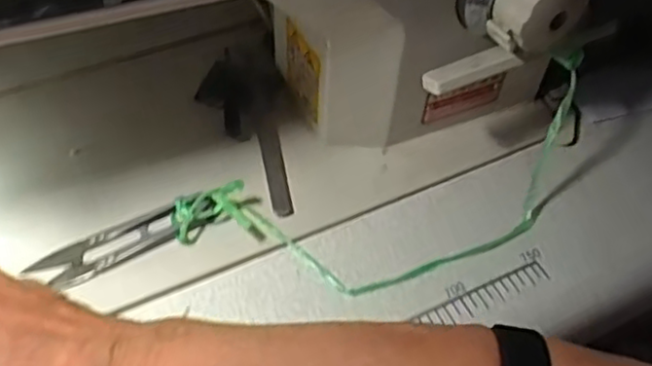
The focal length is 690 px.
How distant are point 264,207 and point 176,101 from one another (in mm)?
94

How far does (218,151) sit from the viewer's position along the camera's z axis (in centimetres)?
39.9

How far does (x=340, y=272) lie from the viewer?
13.98 inches

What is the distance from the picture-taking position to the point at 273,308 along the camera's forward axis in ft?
1.119

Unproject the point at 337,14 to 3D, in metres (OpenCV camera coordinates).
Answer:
(0.005, -0.081, 0.329)

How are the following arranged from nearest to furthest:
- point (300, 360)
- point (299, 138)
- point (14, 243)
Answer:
1. point (300, 360)
2. point (14, 243)
3. point (299, 138)

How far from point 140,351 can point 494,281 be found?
7.14 inches

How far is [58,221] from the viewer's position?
1.228 ft

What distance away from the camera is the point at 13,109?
416 mm

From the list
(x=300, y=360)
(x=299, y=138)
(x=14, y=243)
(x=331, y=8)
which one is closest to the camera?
(x=300, y=360)

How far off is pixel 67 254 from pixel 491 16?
0.246 m

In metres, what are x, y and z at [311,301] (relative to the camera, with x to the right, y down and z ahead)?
(-0.007, 0.059, 0.343)

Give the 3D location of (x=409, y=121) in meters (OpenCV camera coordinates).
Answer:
(0.048, -0.036, 0.396)

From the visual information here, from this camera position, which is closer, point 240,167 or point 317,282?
point 317,282

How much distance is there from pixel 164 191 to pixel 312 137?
91 mm

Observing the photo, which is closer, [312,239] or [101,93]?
[312,239]

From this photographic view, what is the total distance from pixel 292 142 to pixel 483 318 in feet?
0.490

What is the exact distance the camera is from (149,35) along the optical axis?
0.457 meters

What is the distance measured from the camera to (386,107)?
14.92 inches

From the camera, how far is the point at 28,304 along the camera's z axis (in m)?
0.278

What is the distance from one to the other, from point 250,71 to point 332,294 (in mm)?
159

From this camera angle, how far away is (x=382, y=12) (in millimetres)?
322

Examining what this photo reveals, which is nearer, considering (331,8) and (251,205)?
(331,8)
